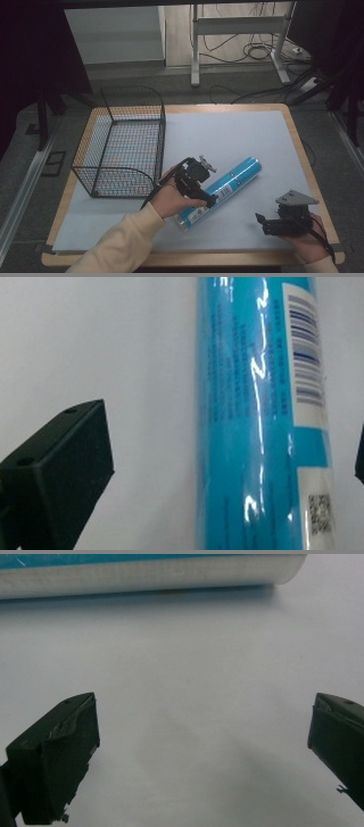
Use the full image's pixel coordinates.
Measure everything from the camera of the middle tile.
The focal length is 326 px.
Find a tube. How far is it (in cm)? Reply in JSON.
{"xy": [262, 435], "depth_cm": 12.1}
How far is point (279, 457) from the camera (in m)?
0.120
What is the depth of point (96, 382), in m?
0.186
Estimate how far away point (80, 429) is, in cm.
8.3
